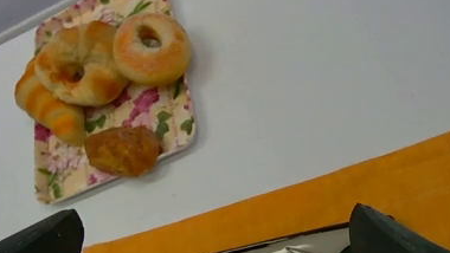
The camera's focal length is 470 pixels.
If the gripper shifted slightly right, as seen from its camera, would its distance to the brown pastry @ [122, 150] become smaller or larger?
a) smaller b) larger
b)
Dragging the mouse pointer from the bread @ [150, 44] to the croissant @ [60, 117] in this image, which way would it move, left or right?
a) right b) left
b)
If image x increased to the left instead, would the x of the croissant @ [60, 117] minus the x of the bread @ [150, 44] be negative or positive?
a) negative b) positive
b)
Reading the picture upward from its lower edge, which comes last, the bread @ [150, 44] or the brown pastry @ [122, 150]?
a) the bread b) the brown pastry
a)
